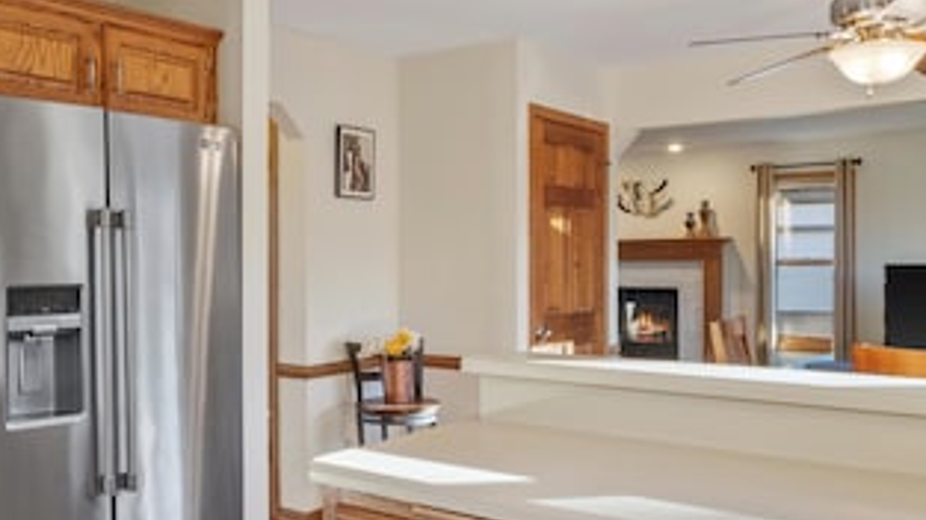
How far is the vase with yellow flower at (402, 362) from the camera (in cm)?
448.4
